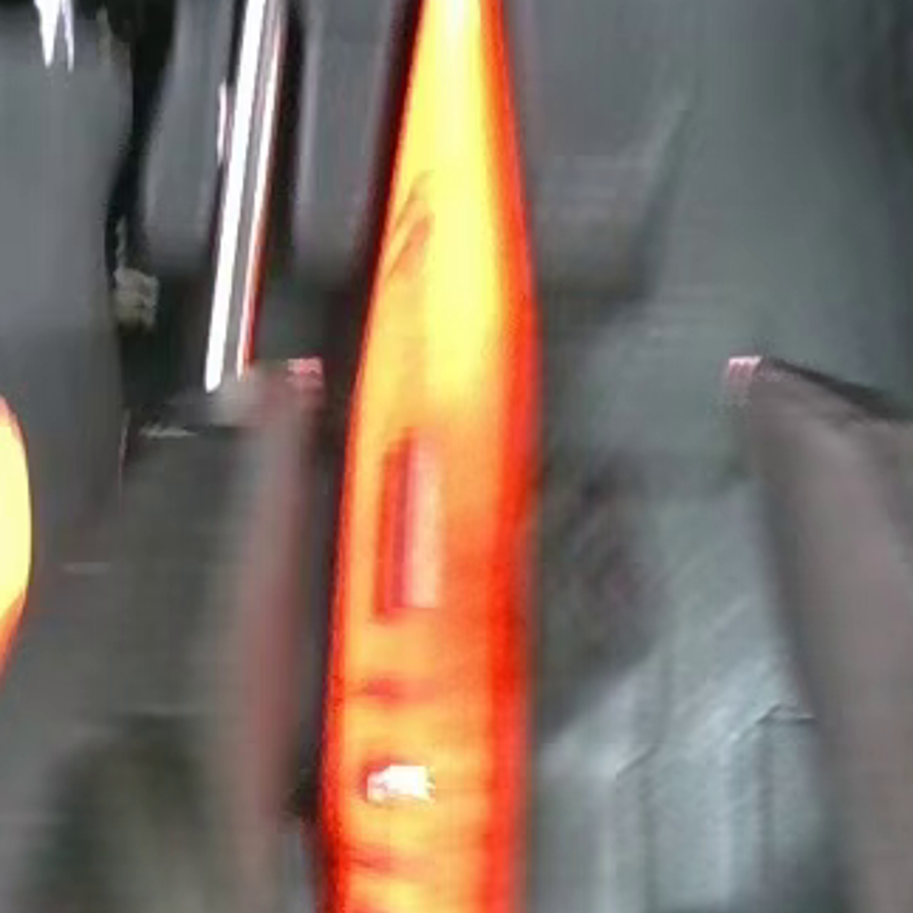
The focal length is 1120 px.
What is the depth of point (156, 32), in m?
0.123
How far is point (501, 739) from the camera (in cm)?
10.5
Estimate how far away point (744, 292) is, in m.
0.139
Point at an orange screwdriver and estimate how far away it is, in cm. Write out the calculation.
Location: (431, 479)
Opposite edges: (361, 373), (536, 381)
Apparent size = sqrt((536 - 361)^2 + (381 - 373)^2) = 175 px
Real size ≈ 1.9 cm
Depth = focal length * real size / apparent size = 1120 * 1.9 / 175 = 12.2 cm
